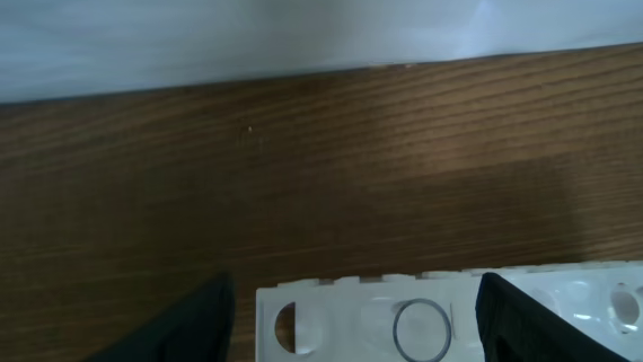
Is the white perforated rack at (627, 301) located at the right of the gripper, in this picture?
yes
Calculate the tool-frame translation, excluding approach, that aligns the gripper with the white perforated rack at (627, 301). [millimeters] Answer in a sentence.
It's 97 mm to the right and 29 mm down in the gripper's frame.
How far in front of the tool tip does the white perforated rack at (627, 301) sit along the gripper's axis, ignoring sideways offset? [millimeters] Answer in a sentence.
Depth-wise, along the approach, the white perforated rack at (627, 301) lies in front of the fingers by 30 mm.
